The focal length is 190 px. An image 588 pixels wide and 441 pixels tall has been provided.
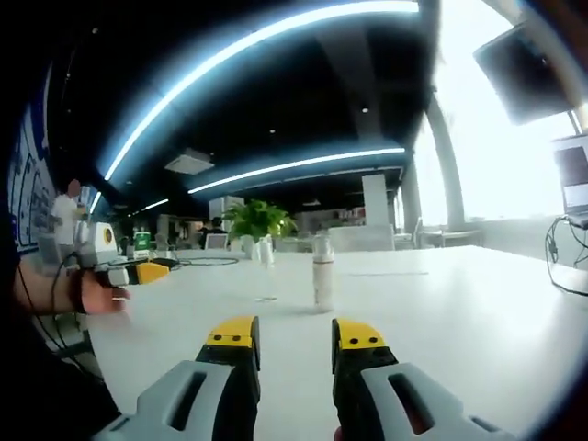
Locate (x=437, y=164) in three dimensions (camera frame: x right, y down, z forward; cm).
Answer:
(200.8, -92.6, 228.3)

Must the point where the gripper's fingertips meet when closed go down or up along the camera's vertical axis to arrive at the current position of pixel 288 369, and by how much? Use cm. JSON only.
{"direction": "down", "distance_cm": 7.7}

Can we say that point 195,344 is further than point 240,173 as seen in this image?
No

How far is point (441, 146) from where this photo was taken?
195.4 centimetres

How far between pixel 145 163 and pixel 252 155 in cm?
247.9

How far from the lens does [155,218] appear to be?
4547mm

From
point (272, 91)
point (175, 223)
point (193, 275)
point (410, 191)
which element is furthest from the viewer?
point (175, 223)

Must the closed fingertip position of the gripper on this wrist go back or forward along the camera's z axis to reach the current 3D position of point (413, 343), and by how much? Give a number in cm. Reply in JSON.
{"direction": "forward", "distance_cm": 3.3}

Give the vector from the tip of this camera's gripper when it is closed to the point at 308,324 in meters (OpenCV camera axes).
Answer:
(-0.003, 0.080, 0.119)

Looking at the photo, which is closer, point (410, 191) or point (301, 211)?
point (410, 191)

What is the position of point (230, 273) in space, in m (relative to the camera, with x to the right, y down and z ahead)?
(-0.257, 0.164, 0.645)

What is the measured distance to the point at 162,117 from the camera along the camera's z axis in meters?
2.027

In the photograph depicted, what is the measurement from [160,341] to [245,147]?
3727 mm

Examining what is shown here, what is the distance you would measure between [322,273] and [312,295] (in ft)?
0.367

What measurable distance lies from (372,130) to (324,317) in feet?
11.392

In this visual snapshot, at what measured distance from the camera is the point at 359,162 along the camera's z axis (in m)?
4.258

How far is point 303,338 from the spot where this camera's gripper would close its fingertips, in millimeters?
114

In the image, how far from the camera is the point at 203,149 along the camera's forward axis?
319.7cm

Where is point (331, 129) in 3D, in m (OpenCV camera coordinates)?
(0.482, -1.656, 2.973)

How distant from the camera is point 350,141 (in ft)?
10.990

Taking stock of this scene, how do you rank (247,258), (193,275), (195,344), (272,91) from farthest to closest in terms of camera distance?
(272,91) → (247,258) → (193,275) → (195,344)

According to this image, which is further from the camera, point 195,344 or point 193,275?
point 193,275

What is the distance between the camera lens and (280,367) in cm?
15.0

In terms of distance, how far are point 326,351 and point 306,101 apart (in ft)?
9.236

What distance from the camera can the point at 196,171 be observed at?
12.404 ft

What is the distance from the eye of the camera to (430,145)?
95.32 inches

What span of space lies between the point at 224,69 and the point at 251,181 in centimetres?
327.9
